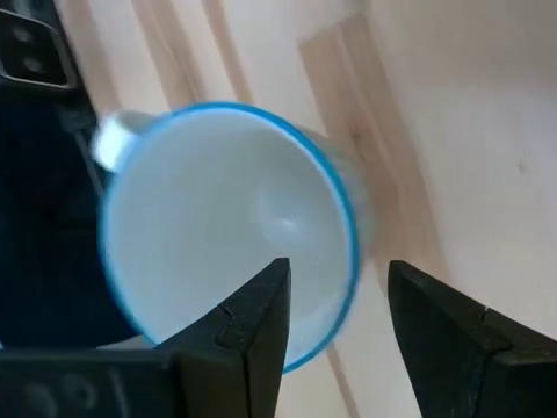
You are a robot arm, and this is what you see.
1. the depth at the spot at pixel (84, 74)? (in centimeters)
~24.7cm.
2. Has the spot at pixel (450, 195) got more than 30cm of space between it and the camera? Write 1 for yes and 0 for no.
0
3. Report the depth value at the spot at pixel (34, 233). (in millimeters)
~490mm.
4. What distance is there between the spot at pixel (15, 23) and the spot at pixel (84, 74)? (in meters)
~0.041m.
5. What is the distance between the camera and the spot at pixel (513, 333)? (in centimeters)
~6.0cm.
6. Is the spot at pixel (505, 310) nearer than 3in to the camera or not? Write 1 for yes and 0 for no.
0
